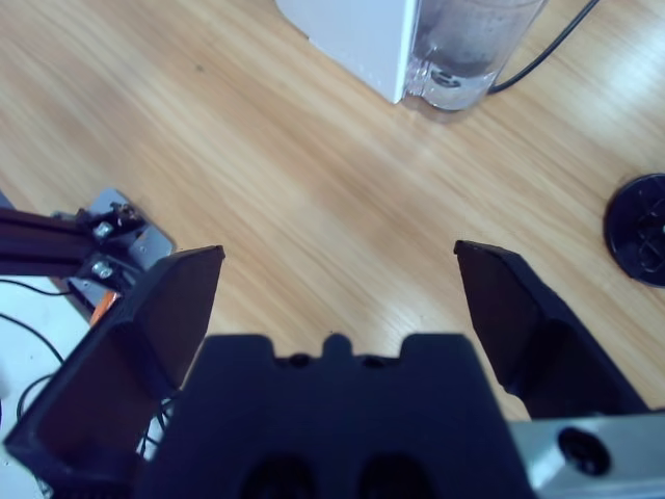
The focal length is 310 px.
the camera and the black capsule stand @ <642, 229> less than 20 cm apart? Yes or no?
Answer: no
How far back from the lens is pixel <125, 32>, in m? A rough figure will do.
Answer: 0.37 m.
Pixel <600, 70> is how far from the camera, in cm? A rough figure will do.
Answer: It's 31 cm away.
